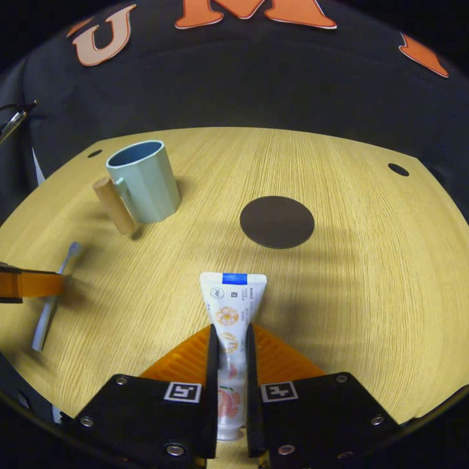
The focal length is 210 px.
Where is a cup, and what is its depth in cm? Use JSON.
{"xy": [138, 189], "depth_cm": 22.8}
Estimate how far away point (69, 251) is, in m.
0.253
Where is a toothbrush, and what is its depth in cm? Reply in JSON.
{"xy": [74, 248], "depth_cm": 25.8}
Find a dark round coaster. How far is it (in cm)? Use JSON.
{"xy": [277, 220], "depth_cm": 25.5}
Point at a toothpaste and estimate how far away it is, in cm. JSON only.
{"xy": [234, 290], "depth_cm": 14.2}
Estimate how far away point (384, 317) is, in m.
0.158
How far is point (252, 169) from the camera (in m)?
0.344
